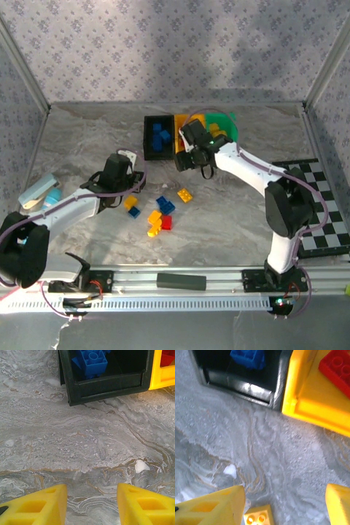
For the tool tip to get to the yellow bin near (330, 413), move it 5.2 cm to the right, 2.8 cm up and 8.5 cm forward.
